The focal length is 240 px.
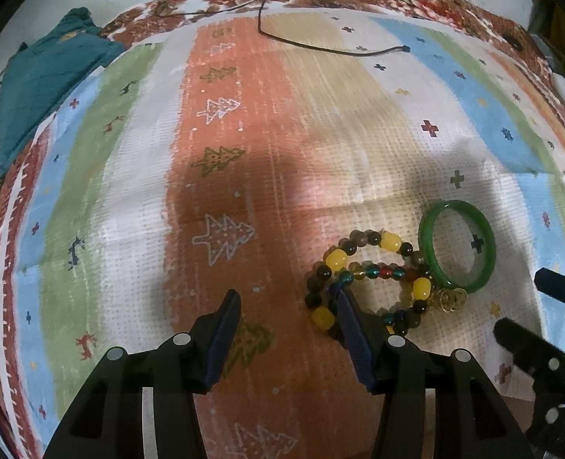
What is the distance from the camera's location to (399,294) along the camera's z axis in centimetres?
13.4

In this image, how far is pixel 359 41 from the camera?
24.2 cm

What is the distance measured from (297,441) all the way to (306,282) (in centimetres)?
10.1

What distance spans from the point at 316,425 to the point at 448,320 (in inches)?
4.31

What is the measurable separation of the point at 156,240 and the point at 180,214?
0.084ft

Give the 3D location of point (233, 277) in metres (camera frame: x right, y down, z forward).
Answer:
(-0.030, 0.029, 0.141)

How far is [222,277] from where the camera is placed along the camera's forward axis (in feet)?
0.464

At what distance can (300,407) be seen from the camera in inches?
4.24

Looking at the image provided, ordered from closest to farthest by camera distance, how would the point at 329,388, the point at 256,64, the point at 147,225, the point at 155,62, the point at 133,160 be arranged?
the point at 329,388
the point at 147,225
the point at 133,160
the point at 256,64
the point at 155,62

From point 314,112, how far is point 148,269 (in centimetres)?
18.3

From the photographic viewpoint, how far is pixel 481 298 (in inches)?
4.91

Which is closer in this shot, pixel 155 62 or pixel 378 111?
pixel 378 111

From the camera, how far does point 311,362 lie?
4.72 inches

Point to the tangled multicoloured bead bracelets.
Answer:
(364,273)

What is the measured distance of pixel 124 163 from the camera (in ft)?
0.590

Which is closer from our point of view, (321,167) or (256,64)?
(321,167)

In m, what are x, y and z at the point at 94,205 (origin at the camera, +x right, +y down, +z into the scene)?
(-0.171, -0.023, 0.164)

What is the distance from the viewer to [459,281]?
13.2 centimetres
